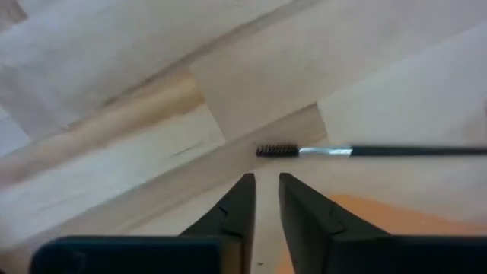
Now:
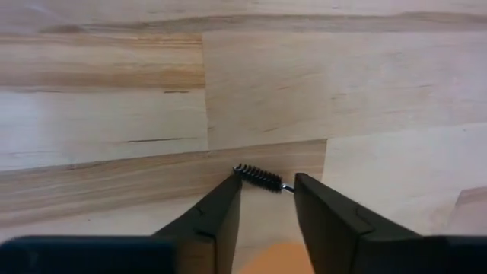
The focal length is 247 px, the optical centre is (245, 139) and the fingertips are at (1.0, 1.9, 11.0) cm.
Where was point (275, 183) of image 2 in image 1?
[291, 151]
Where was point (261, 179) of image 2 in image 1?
[278, 152]
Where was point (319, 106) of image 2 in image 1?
[297, 81]
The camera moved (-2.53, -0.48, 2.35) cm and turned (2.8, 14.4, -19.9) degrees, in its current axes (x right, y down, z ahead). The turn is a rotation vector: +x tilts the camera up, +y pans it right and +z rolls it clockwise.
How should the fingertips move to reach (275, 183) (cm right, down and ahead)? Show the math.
In image 1: (291, 151)
Lens distortion: small
Corrected for the turn = (291, 151) rotated by (-2.8, -14.4, 19.9) degrees = (221, 167)
Disparity in x = 221 − 275 = -54 px
Pixels from centre = 221 − 245 = -24 px
Depth = (focal length × move right − pixels from centre × move ahead) / disparity = (247 × (-2.53) − (-24) × 2.35) / (-54) = (-624.91 − (-56.4)) / (-54) = -568.51 / (-54) = 10.5 cm
Right of the camera = (x − centre x) × depth / focal length = (275 − 245) × 10.5 / 247 = 1.3 cm
Down from the camera = (y − centre y) × depth / focal length = (183 − 139) × 10.5 / 247 = 1.9 cm
Offset = (right, down, depth) − fingertips = (1.3, 1.9, 10.5) − (1.0, 1.9, 11.0) = (0.3, 0.0, -0.5) cm
If I closed now, would that point be between the fingertips? yes
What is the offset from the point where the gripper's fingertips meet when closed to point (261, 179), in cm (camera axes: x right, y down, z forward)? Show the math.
In image 1: (278, 152)
Lens distortion: small
Corrected for the turn = (278, 152) rotated by (-2.8, -14.4, 19.9) degrees = (208, 164)
Disparity in x = 208 − 261 = -53 px
Pixels from centre = 208 − 245 = -37 px
Depth = (focal length × move right − pixels from centre × move ahead) / disparity = (247 × (-2.53) − (-37) × 2.35) / (-53) = (-624.91 − (-86.95)) / (-53) = -537.96 / (-53) = 10.2 cm
Right of the camera = (x − centre x) × depth / focal length = (261 − 245) × 10.2 / 247 = 0.7 cm
Down from the camera = (y − centre y) × depth / focal length = (179 − 139) × 10.2 / 247 = 1.7 cm
Offset = (right, down, depth) − fingertips = (0.7, 1.7, 10.2) − (1.0, 1.9, 11.0) = (-0.3, -0.2, -0.8) cm
If I closed now, would that point be between the fingertips? yes
